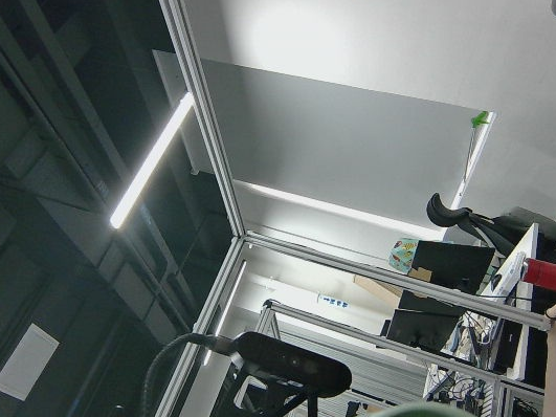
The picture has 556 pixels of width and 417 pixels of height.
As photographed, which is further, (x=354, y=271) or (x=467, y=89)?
(x=467, y=89)

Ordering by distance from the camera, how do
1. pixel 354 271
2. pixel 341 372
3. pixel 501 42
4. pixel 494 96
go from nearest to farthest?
pixel 341 372 → pixel 354 271 → pixel 501 42 → pixel 494 96

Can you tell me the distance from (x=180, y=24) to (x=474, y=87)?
2.684 m

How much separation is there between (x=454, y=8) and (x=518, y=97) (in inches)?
28.99

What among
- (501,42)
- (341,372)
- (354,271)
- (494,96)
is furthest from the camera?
(494,96)

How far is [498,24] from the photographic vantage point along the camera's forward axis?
2.730 meters

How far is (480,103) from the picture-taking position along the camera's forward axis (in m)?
3.188

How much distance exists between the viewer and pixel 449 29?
112.70 inches

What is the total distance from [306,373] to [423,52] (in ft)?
9.981

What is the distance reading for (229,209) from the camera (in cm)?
138.1

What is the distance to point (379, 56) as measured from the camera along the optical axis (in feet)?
10.447

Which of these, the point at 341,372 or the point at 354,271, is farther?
the point at 354,271

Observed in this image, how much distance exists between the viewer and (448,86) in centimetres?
317.3

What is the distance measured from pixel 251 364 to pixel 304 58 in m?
3.309

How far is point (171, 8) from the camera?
0.859 m

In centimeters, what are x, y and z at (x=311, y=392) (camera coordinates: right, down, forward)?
(2.5, 13.6, 36.0)

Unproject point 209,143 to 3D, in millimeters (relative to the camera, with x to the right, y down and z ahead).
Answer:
(-162, -156, 1148)

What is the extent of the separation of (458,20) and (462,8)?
75 mm

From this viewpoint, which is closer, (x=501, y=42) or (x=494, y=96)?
(x=501, y=42)

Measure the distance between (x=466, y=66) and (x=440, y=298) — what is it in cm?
210.6

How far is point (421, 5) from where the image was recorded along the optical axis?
2.810 metres

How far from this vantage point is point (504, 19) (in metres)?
2.697

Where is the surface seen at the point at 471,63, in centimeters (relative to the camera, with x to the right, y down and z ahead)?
(118.9, -89.1, 298.4)
